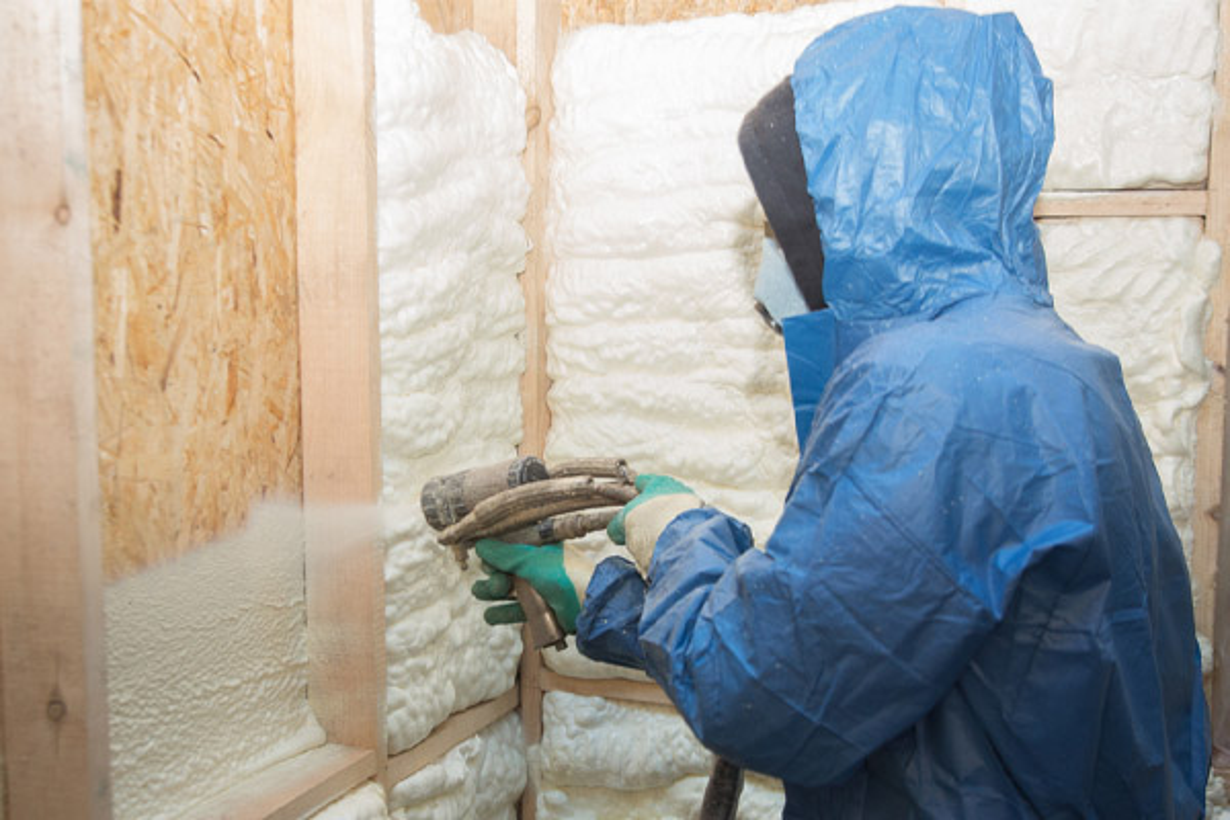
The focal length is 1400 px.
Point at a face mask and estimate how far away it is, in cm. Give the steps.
Pixel: (777, 288)
Edge pixels: (767, 236), (780, 331)
Size in pixels = sqrt((780 - 767)**2 + (331 - 236)**2) = 96 px
True size ~ 9.5 cm
Depth = focal length * true size / size in pixels = 1400 * 9.5 / 96 = 138.5 cm
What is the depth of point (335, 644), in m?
1.58
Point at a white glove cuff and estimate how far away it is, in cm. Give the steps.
Pixel: (652, 525)
Edge pixels: (632, 558), (681, 493)
Size in pixels = sqrt((681 - 632)**2 + (558 - 493)**2) = 81 px
True size ~ 8.1 cm
Depth = focal length * true size / size in pixels = 1400 * 8.1 / 81 = 140.0 cm
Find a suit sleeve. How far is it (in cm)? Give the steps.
Pixel: (825, 601)
Edge pixels: (702, 736), (960, 433)
Size in pixels = sqrt((960 - 702)**2 + (736 - 433)**2) = 398 px
True size ~ 32.4 cm
Depth = focal length * true size / size in pixels = 1400 * 32.4 / 398 = 114.0 cm
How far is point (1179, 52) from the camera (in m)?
1.75
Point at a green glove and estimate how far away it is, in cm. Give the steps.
Pixel: (540, 575)
Edge pixels: (476, 581), (587, 585)
Size in pixels = sqrt((587 - 476)**2 + (585 - 581)**2) = 111 px
True size ~ 12.3 cm
Depth = focal length * true size / size in pixels = 1400 * 12.3 / 111 = 155.1 cm
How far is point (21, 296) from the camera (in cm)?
121.2
